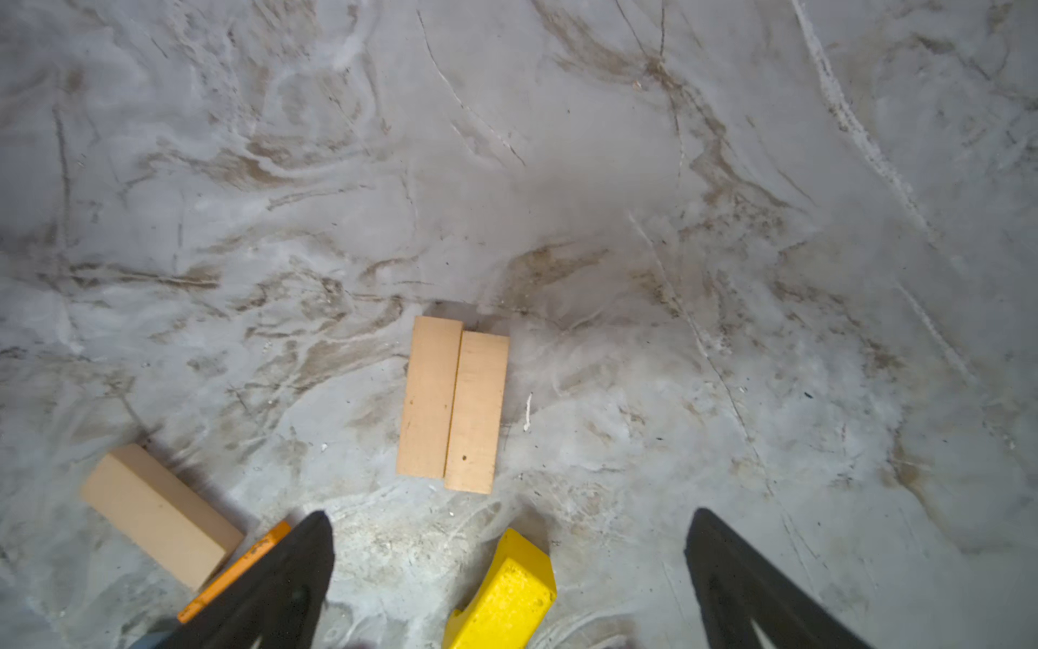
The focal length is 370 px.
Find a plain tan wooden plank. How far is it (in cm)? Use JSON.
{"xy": [484, 350], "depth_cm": 18.6}
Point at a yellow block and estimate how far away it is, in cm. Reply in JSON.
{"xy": [499, 623], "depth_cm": 16.8}
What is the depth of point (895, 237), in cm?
20.9
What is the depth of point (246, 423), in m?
0.196
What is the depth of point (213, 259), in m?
0.198
